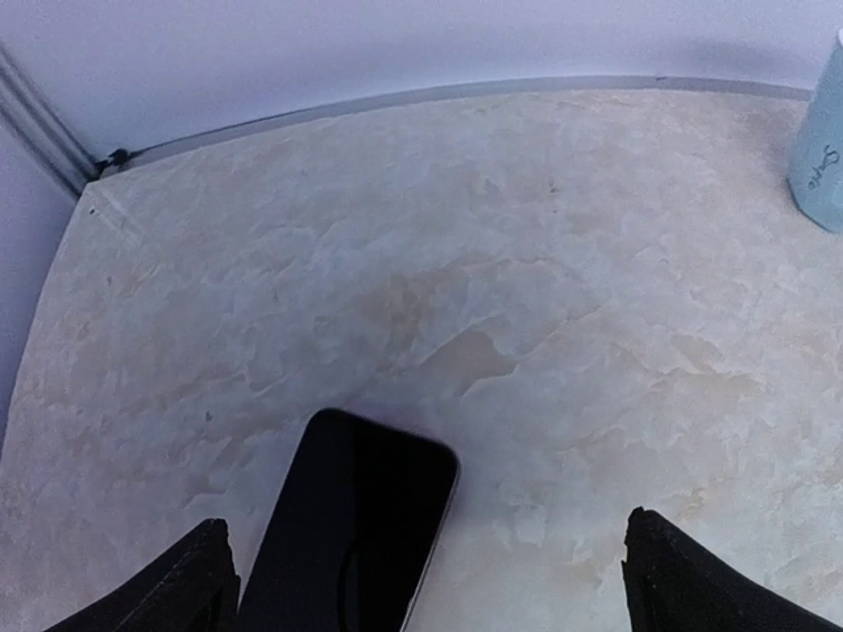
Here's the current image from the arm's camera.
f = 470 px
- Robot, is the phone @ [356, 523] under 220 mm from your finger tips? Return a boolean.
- True
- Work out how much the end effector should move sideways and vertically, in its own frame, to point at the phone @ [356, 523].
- Left: 29 mm, down: 69 mm
